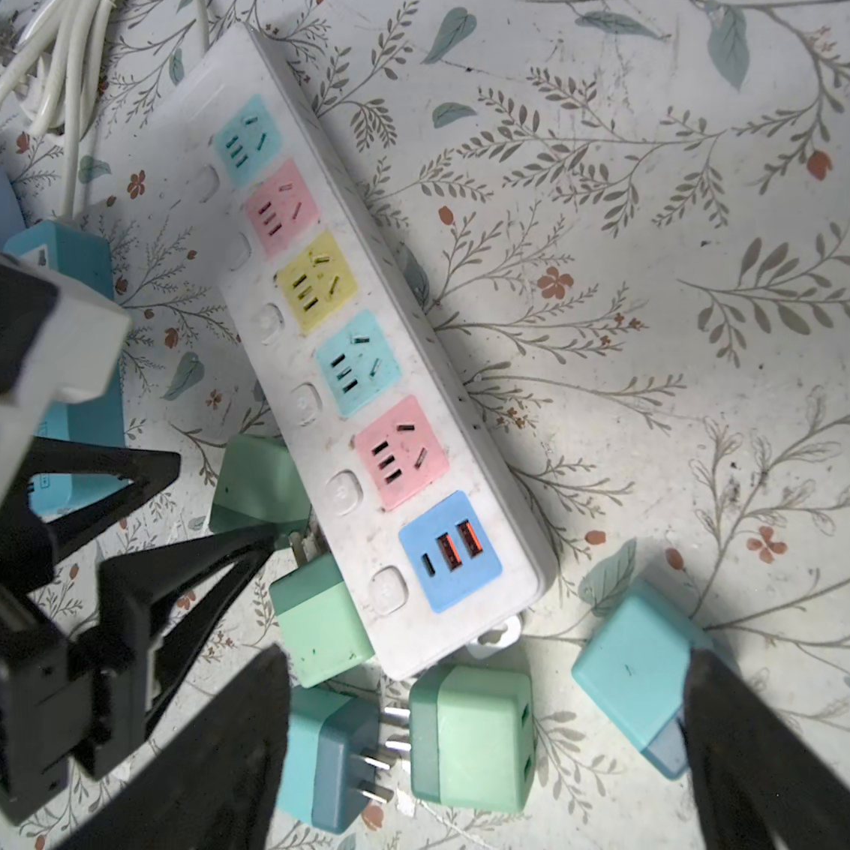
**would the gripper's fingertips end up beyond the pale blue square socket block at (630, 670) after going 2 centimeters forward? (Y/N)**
N

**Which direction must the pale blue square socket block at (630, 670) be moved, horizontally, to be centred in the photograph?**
left

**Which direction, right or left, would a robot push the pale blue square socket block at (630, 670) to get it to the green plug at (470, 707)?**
left

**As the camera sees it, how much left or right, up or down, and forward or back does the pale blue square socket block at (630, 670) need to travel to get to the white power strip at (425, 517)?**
7.5 centimeters to the left, 4.4 centimeters up, 2.7 centimeters forward

